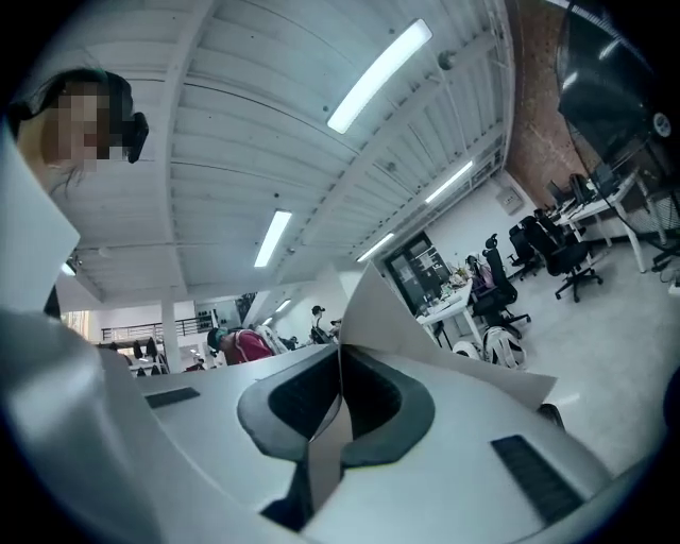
1. is the spot at [468, 143] behind the spot at [347, 140] depth-wise
Write 1 for yes and 0 for no.
1
2. Which is at less depth: the spot at [411, 232] or the spot at [430, 322]?
The spot at [430, 322]
3. Need depth of the spot at [222, 187] from the camera. Give it in feet. A rough figure will do. Don't use digits.
Five feet
4. Out of the spot at [255, 185] and the spot at [473, 175], which is closer in?
The spot at [255, 185]
5. Estimate the true distance between the spot at [411, 232] and the spot at [473, 175]. Give it in feet. A rough figure will do. Don't use digits.
Eight feet
6. Estimate the real-world distance between the spot at [430, 322] and the spot at [347, 140]. Give it in feet. A rough figure will do. Don't use digits.
Eight feet
7. Distance between the spot at [255, 185] and the spot at [468, 143] please
Give it in feet. A rough figure will do. Don't use digits.
Thirteen feet
